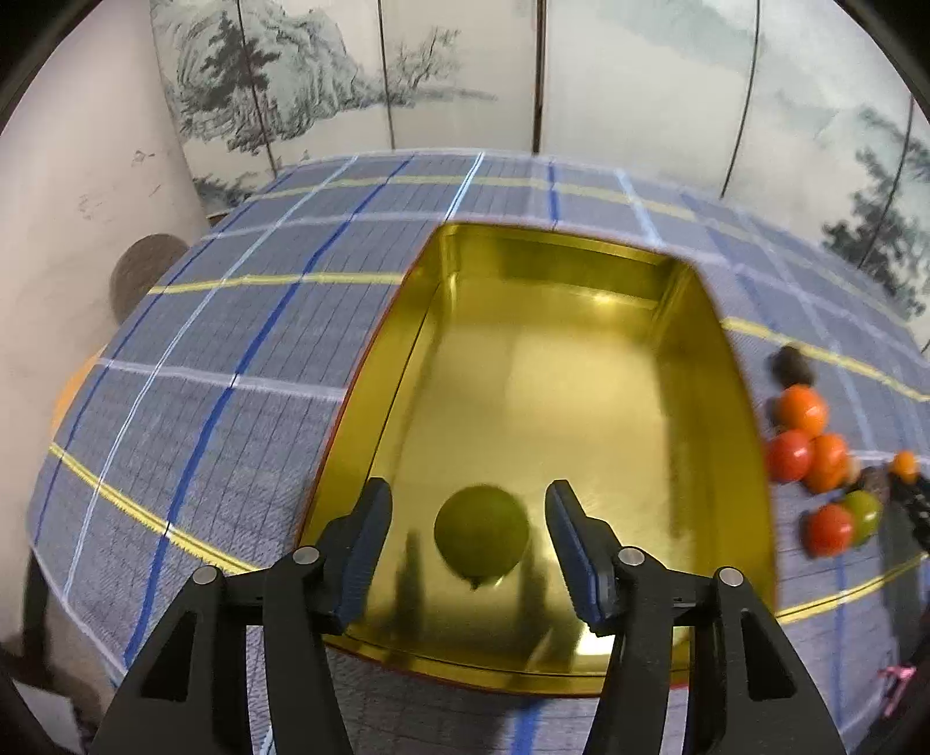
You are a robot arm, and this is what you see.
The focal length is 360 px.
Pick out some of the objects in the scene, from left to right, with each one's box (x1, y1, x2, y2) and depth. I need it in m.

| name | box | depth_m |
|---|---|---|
| gold metal tray | [302, 224, 774, 695] | 0.206 |
| green round fruit | [434, 485, 530, 588] | 0.119 |

